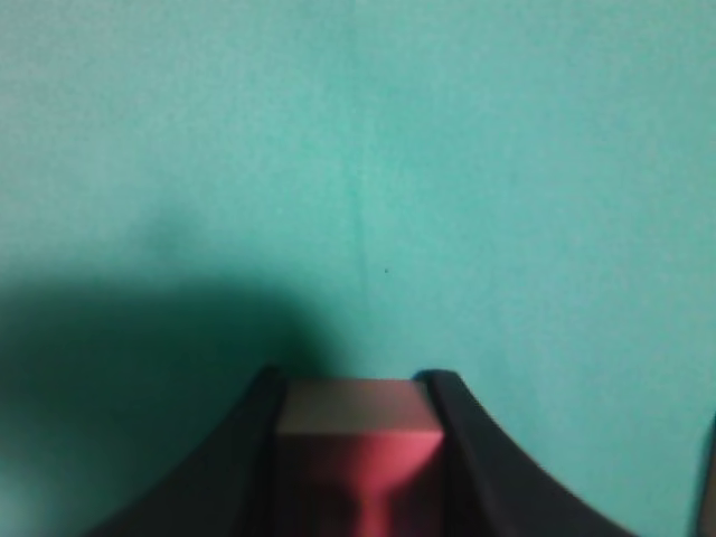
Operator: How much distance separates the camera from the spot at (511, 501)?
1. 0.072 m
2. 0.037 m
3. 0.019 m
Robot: 1
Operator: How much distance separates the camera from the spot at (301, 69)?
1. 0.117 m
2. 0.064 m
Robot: 1
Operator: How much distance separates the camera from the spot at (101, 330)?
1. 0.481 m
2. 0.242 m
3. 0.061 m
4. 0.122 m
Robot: 4
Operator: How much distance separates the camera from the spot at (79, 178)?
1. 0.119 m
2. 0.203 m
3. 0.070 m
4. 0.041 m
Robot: 1
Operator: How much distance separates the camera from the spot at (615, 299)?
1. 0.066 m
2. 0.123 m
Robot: 2
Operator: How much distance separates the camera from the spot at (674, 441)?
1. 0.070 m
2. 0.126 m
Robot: 2
